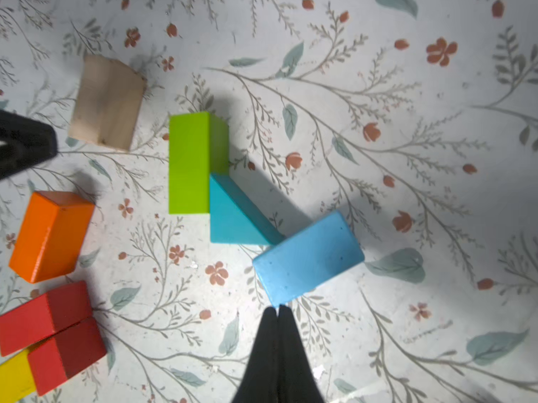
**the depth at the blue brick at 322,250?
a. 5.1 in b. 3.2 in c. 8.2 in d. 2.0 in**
a. 5.1 in

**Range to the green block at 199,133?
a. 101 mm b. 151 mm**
b. 151 mm

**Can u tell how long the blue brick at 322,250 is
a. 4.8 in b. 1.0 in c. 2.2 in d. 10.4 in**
c. 2.2 in

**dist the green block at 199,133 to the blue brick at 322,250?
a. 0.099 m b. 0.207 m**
a. 0.099 m

